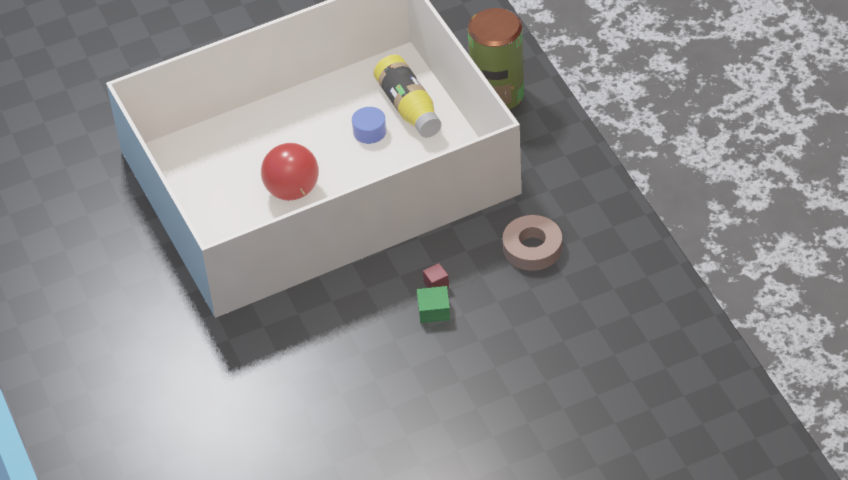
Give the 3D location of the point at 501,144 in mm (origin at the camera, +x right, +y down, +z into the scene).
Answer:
(90, -111, 2719)

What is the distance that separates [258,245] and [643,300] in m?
0.446

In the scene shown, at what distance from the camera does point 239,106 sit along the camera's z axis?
2914mm

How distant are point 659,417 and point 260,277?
486 mm

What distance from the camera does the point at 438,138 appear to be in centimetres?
286.2

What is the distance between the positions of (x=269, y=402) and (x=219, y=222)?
0.913 ft

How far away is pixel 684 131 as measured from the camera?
3.948 meters

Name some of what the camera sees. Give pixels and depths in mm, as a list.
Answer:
- cylinder (369, 125): 2849 mm

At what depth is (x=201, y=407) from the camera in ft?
8.579

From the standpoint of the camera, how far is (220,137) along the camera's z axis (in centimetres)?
288.3

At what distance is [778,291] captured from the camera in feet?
12.172

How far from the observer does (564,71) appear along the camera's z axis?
405.6cm

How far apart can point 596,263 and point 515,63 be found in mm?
281

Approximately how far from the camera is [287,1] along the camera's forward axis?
3.041 metres

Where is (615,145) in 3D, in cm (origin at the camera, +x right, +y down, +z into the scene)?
(32.3, -15.9, 393.5)

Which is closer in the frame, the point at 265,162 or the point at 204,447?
the point at 204,447

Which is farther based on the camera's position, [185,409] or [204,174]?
[204,174]
